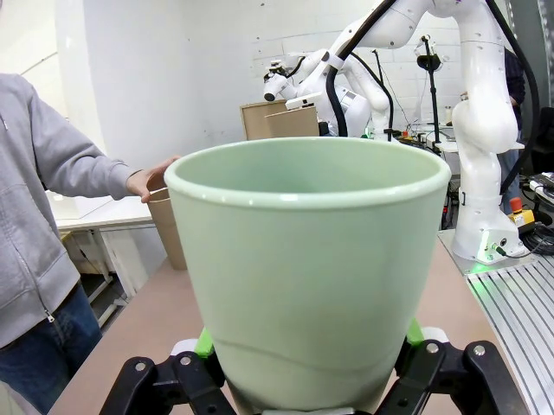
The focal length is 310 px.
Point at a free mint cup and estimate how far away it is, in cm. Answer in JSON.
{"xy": [308, 233], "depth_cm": 6.2}
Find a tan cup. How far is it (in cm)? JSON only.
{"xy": [158, 205], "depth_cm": 57.3}
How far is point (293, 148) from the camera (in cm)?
12.5
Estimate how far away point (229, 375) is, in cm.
9.8
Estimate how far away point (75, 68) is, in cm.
146.7
